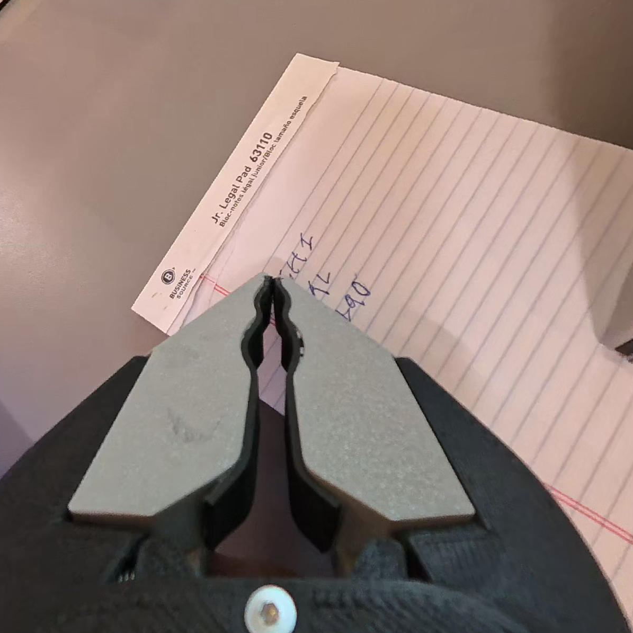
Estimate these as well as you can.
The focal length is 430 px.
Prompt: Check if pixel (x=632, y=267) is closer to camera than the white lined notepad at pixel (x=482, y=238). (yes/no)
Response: yes

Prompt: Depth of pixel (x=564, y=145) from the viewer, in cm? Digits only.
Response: 15.0

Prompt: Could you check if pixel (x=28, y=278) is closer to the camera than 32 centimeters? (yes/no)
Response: yes

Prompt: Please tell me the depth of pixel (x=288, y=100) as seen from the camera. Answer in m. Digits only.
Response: 0.179

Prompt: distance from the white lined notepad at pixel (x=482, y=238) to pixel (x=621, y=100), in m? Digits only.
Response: 0.063

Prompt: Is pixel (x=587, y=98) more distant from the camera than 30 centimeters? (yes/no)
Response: no

